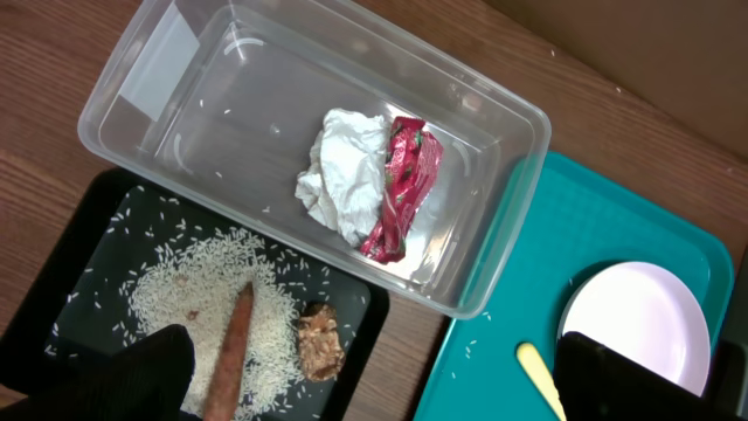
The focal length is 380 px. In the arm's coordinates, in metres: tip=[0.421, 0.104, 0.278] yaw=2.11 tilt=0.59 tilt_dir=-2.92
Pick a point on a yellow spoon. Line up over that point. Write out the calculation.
Yellow spoon: pixel (528, 356)
Where the gripper would land: (315, 274)
Offset right in the image ≈ 0.219 m
Offset up in the image ≈ -0.083 m
Image right, in the arm's axes = (cos(yaw), sin(yaw)) = (cos(2.11), sin(2.11)) = (-0.513, 0.858)
Image up, in the arm's axes = (-sin(yaw), cos(yaw)) = (-0.858, -0.513)
Move = offset right × image right + offset up × image up = 0.219 × (-0.513, 0.858) + (-0.083) × (-0.858, -0.513) = (-0.041, 0.230) m
New position = tip + move = (0.421, 0.104) + (-0.041, 0.230) = (0.380, 0.334) m
Length of the move = √((-0.041)² + 0.230²) = 0.234 m
Lined up to begin with (within 0.02 m)? 0.234 ≥ 0.02, so no
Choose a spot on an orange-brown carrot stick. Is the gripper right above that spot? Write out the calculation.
Orange-brown carrot stick: pixel (222, 401)
Where the gripper would land: (315, 274)
Offset right in the image ≈ -0.079 m
Offset up in the image ≈ -0.108 m
Image right, in the arm's axes = (cos(yaw), sin(yaw)) = (cos(2.11), sin(2.11)) = (-0.513, 0.858)
Image up, in the arm's axes = (-sin(yaw), cos(yaw)) = (-0.858, -0.513)
Move = offset right × image right + offset up × image up = -0.079 × (-0.513, 0.858) + (-0.108) × (-0.858, -0.513) = (0.133, -0.012) m
New position = tip + move = (0.421, 0.104) + (0.133, -0.012) = (0.554, 0.092) m
Length of the move = √(0.133² + (-0.012)²) = 0.134 m
Lined up (within 0.02 m)? 0.134 ≥ 0.02, so no
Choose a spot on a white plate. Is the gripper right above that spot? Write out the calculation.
White plate: pixel (635, 309)
Where the gripper would land: (315, 274)
Offset right in the image ≈ 0.355 m
Offset up in the image ≈ -0.040 m
Image right, in the arm's axes = (cos(yaw), sin(yaw)) = (cos(2.11), sin(2.11)) = (-0.513, 0.858)
Image up, in the arm's axes = (-sin(yaw), cos(yaw)) = (-0.858, -0.513)
Move = offset right × image right + offset up × image up = 0.355 × (-0.513, 0.858) + (-0.040) × (-0.858, -0.513) = (-0.148, 0.325) m
New position = tip + move = (0.421, 0.104) + (-0.148, 0.325) = (0.273, 0.429) m
Length of the move = √((-0.148)² + 0.325²) = 0.357 m
Lined up (within 0.02 m)? 0.357 ≥ 0.02, so no
